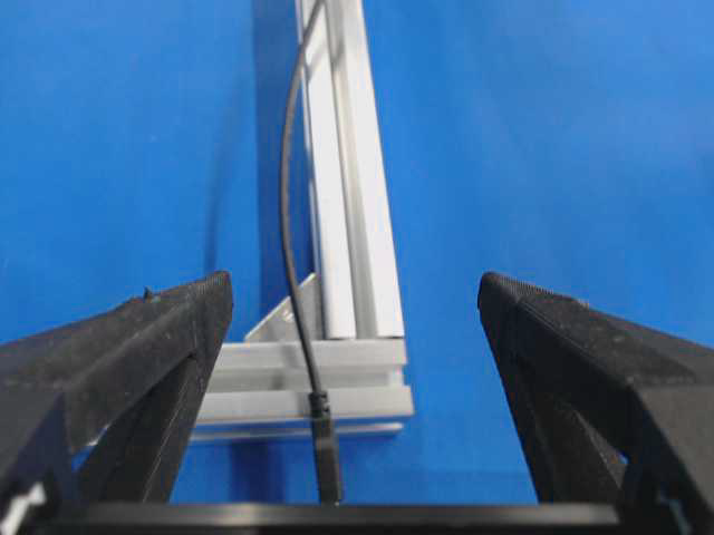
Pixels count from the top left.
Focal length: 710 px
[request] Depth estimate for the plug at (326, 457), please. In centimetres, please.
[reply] 22.8
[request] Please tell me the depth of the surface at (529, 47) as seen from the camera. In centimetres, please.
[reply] 38.7
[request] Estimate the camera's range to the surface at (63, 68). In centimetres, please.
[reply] 33.1
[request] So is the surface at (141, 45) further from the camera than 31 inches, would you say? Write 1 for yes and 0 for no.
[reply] 0
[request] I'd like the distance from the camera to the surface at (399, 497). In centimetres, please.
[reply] 25.9
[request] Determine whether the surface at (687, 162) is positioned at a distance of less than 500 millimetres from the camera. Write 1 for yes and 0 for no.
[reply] 1
